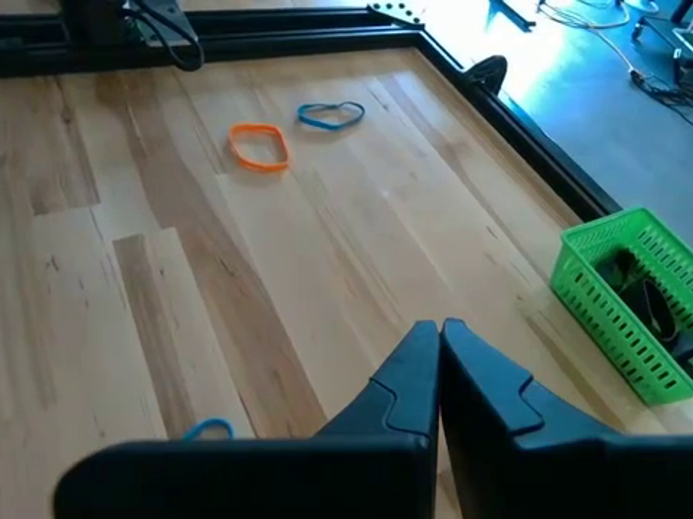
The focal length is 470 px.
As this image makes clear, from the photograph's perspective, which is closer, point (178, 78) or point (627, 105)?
point (178, 78)

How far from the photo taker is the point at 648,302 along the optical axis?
0.348 m

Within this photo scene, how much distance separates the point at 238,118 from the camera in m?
0.475

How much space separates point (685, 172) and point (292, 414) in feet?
8.196

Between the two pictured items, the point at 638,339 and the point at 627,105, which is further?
the point at 627,105

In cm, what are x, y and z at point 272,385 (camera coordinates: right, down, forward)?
(-4.7, 8.1, 30.8)

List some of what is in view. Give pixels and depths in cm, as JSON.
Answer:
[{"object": "counter", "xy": [145, 289], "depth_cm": 34.1}]

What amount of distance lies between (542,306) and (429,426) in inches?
13.95

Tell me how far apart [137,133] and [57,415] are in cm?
25.6

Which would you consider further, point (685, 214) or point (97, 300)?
point (685, 214)

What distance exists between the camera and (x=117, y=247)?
14.17 inches

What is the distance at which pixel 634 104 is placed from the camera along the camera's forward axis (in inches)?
95.23

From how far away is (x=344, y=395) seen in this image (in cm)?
31.0

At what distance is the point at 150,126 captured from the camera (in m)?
0.448

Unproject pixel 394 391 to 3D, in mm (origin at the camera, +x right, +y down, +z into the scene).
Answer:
(7, 19, 68)

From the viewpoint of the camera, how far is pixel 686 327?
0.374 meters

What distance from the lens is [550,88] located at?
2.385 meters

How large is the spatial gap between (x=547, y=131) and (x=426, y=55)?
1.761 meters
